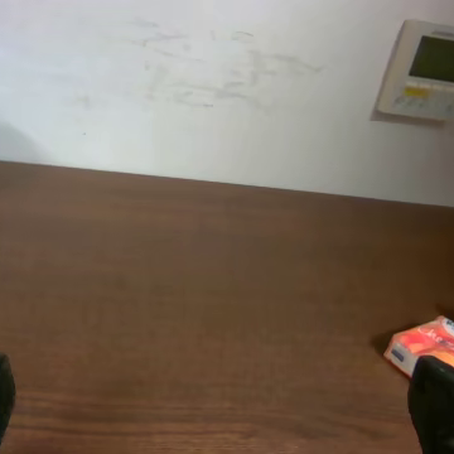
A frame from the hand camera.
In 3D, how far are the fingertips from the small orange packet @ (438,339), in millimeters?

330 millimeters

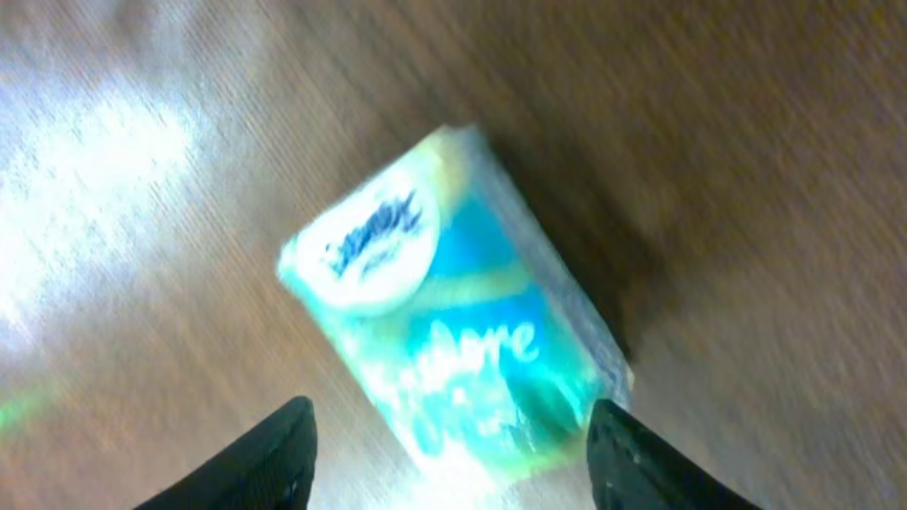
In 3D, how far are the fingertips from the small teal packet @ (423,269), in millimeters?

33 millimeters

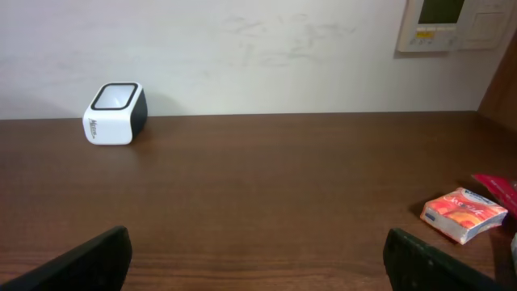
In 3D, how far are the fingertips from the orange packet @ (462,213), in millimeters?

324 millimeters

